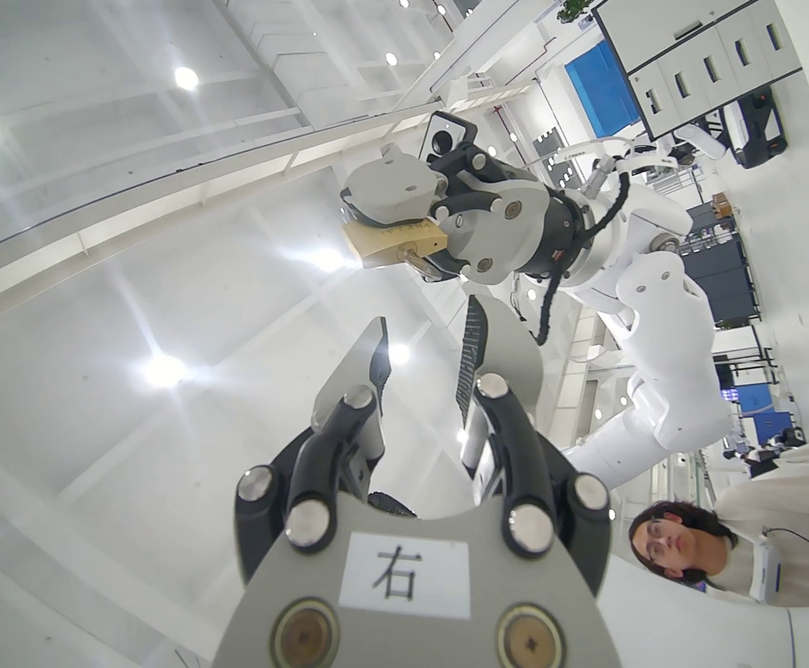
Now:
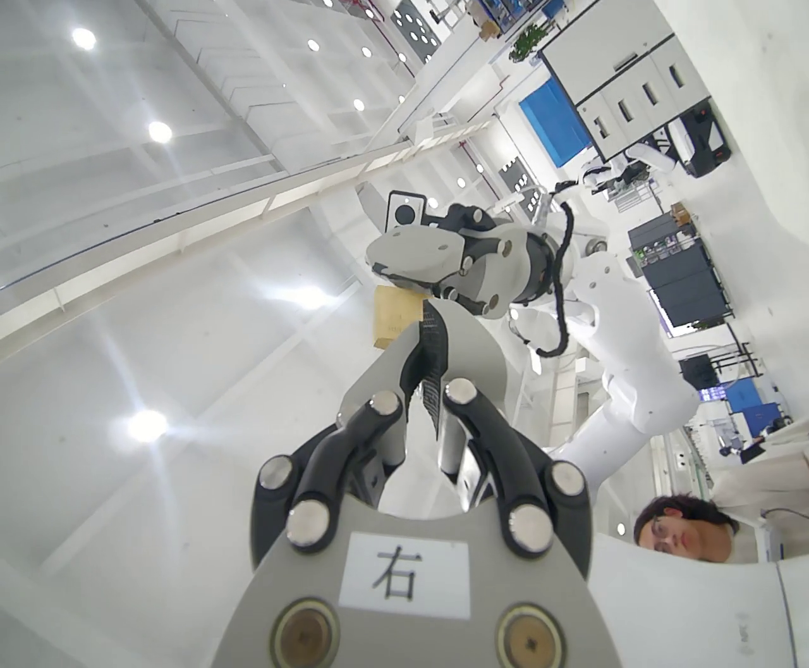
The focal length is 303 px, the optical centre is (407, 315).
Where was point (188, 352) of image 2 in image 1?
[206, 304]
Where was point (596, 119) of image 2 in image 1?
[649, 92]
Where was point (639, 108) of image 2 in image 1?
[697, 84]
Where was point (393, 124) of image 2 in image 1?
[425, 83]
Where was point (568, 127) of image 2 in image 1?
[616, 97]
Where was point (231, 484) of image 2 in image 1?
[241, 433]
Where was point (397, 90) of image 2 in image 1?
[433, 46]
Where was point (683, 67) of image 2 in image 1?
[750, 43]
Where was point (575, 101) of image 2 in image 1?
[627, 69]
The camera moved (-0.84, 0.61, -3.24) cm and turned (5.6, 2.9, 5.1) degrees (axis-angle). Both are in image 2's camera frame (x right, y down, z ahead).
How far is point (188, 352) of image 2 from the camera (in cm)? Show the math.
Same point in image 1: (206, 304)
Lens distortion: too large to triangulate
Depth: about 377.3 cm
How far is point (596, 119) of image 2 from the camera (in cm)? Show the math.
Same point in image 1: (649, 92)
Lens distortion: too large to triangulate
Depth: about 139.4 cm
